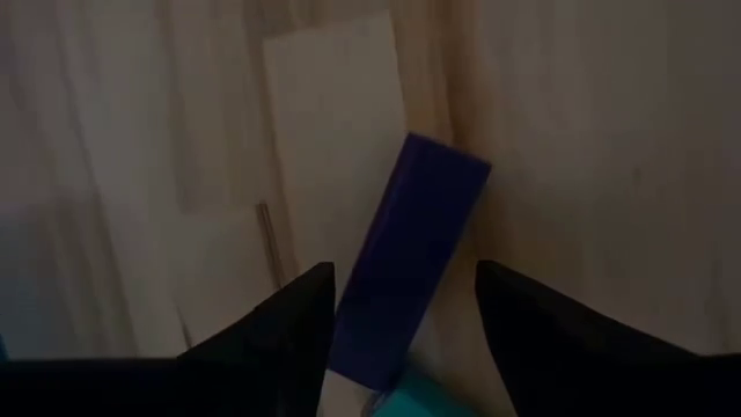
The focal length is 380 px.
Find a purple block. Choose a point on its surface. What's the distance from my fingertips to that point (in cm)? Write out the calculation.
Where the fingertips would meet: pixel (407, 277), depth ≈ 11.0 cm
Purple block: pixel (408, 269), depth ≈ 11.1 cm
Forward = object depth − fingertip depth = 11.1 − 11.0 = 0.1 cm
Right of the fingertips ≈ 0.0 cm
Down from the fingertips ≈ -0.2 cm
Total distance = √(forward² + right² + down²) = √(0.1² + 0.0² + (-0.2)²) = 0.2 cm
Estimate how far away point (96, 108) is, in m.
0.135
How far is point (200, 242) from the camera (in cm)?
13.6
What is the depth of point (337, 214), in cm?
12.7
